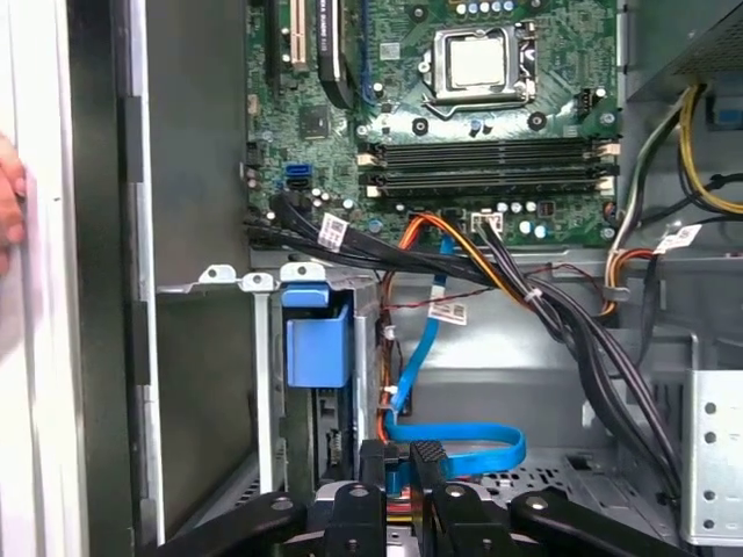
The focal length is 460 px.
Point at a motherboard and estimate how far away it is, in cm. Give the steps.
Location: (473, 113)
Edges: (247, 123), (620, 123)
Apparent size = 620 - 247 = 373 px
Physical size ≈ 24.7 cm
Distance = focal length · physical size / apparent size = 460 · 24.7 / 373 = 30.5 cm
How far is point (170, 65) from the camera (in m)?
0.213
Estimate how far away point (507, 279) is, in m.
0.251
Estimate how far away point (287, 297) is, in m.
0.172
